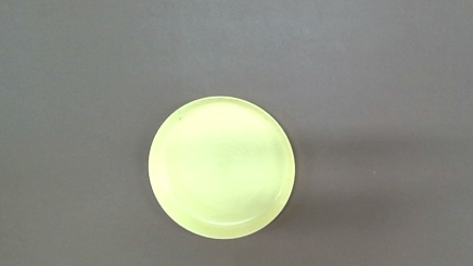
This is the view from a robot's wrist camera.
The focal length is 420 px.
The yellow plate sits 55 centimetres from the camera.
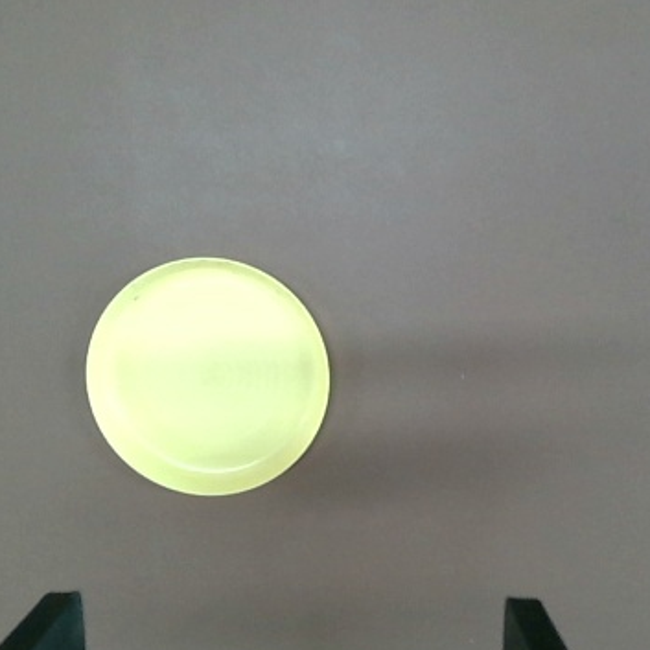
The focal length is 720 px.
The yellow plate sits 56 centimetres from the camera.
